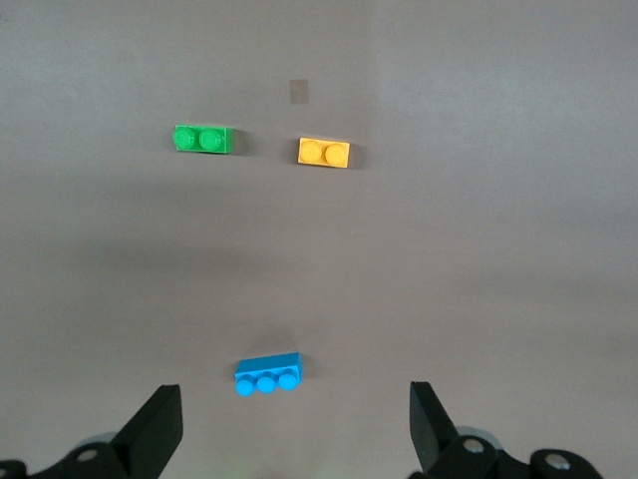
If the yellow block near (315, 152)'s image x-coordinate (increasing rightward) were mistakenly reported using the green two-stud brick near (189, 137)'s, would the value be too large or too small? Too small
Is the statement 'the green two-stud brick near (189, 137) is to the left of the gripper, as the camera sees it' false or true? True
